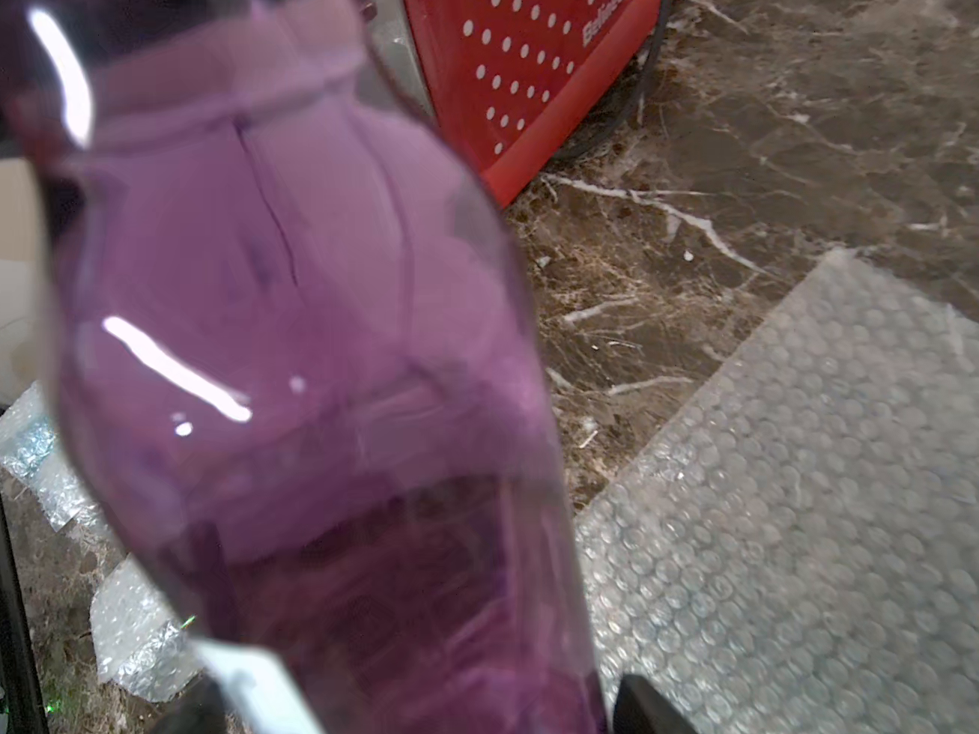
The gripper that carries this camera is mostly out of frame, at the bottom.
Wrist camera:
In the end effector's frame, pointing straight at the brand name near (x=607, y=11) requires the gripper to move up.
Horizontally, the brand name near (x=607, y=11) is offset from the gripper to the right.
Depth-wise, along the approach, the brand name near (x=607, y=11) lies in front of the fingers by 13 inches.
